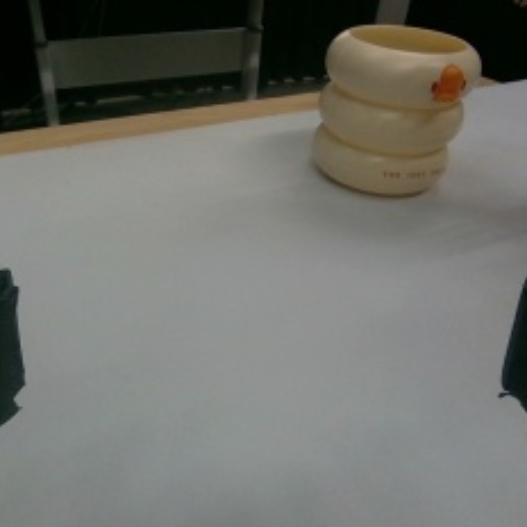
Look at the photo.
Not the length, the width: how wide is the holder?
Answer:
The span of the holder from edge to edge is 99 mm.
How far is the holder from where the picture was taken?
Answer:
The estimated depth of the holder from the camera is 324 mm.
